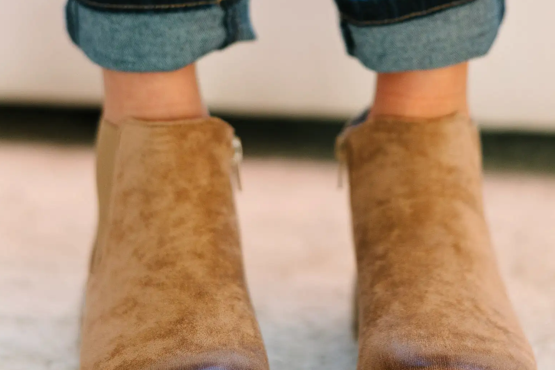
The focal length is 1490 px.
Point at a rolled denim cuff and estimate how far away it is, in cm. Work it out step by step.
Position in the image: (156, 34)
Opposite edges: (70, 36), (251, 28)
Size in the image = √((251 - 70)² + (36 - 28)²) = 181 px
True size ≈ 10.2 cm
Distance from the camera = focal length · true size / size in the image = 1490 · 10.2 / 181 = 84.0 cm
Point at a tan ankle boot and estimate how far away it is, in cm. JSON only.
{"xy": [170, 302], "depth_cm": 80.2}
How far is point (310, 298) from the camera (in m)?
0.983
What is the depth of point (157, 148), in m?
0.850
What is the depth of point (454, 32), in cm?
85.5
